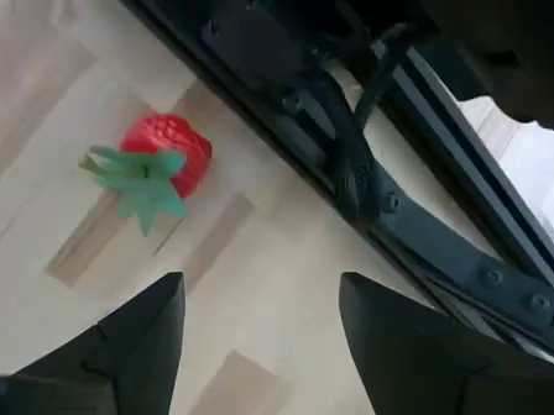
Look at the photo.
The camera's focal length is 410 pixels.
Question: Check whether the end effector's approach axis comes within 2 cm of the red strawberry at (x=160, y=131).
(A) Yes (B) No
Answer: (B)

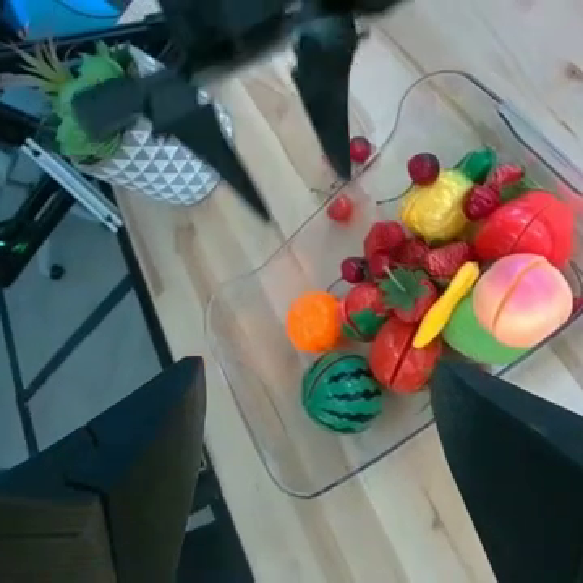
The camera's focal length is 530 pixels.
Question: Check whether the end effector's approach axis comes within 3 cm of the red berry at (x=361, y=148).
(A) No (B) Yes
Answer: (A)

